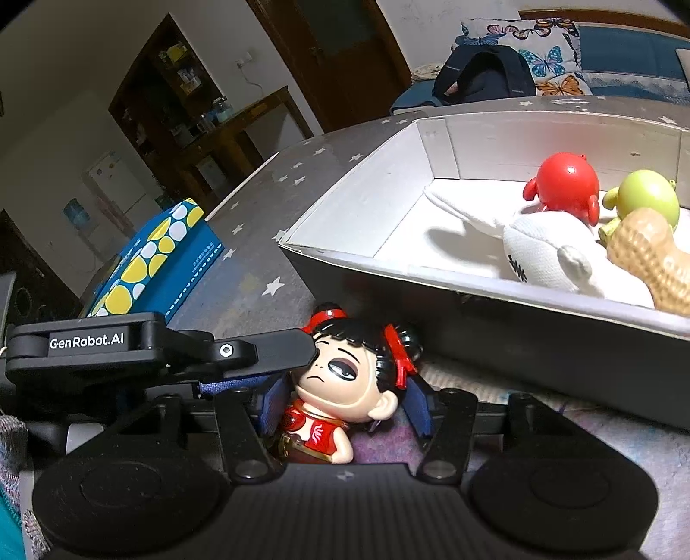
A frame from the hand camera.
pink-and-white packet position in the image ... no pink-and-white packet visible
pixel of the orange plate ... orange plate not visible
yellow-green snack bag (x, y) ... not in frame
open cardboard box in view ... true
nearer item, pixel (116, 72) vs the white plush ... the white plush
doll (x, y) ... (345, 374)
dark backpack position in the image ... (487, 77)
